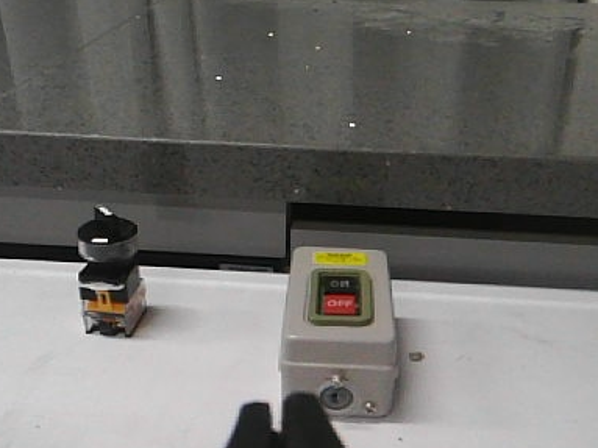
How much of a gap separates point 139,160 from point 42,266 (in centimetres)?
11.1

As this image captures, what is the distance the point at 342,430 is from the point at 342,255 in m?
0.107

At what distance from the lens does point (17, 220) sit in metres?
0.535

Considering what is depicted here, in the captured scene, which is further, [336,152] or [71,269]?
[71,269]

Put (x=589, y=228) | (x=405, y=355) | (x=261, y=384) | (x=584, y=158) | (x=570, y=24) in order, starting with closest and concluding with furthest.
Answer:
(x=261, y=384), (x=405, y=355), (x=584, y=158), (x=589, y=228), (x=570, y=24)

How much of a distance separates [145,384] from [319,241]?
0.170 metres

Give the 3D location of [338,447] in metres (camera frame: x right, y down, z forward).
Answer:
(0.005, 0.027, 0.094)

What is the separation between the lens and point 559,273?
52.8cm

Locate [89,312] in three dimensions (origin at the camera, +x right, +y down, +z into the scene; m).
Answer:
(-0.124, 0.053, 0.452)

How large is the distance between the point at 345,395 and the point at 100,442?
124mm

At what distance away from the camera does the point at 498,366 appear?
443mm

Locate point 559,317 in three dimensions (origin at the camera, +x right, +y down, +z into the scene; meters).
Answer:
(0.165, 0.059, 0.493)

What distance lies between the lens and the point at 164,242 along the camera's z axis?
0.544m

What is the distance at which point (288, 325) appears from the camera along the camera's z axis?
15.23 inches

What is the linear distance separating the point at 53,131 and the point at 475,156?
0.891 feet

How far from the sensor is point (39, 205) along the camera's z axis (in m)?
0.527

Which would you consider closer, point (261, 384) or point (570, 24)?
point (261, 384)

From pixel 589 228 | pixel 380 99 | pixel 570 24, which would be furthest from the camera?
pixel 570 24

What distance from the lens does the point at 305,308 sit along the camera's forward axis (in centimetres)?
39.7

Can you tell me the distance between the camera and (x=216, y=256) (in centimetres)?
54.7

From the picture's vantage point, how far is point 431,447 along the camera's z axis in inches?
14.91

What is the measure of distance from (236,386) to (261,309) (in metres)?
0.080

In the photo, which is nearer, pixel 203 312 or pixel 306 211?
pixel 203 312
